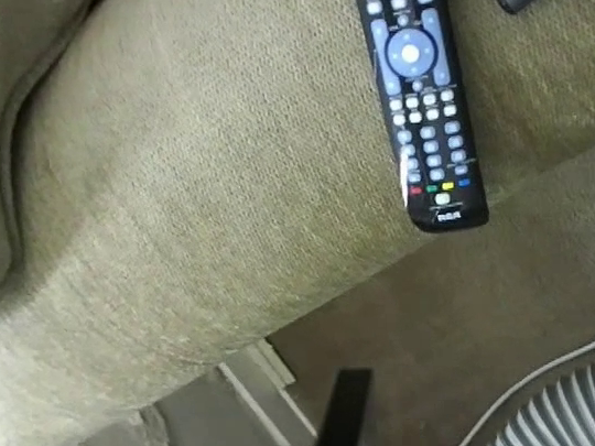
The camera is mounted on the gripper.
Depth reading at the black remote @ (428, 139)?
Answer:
45.4 cm or so.
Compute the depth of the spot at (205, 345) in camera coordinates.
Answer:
About 62.1 cm.
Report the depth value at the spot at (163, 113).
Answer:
The camera is 54.2 cm from the spot at (163, 113).
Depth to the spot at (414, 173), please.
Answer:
Looks like 46.2 cm.
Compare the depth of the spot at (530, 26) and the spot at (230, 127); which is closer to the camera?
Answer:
I'd say the spot at (530, 26).
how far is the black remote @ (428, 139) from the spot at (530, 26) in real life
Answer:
8.3 cm
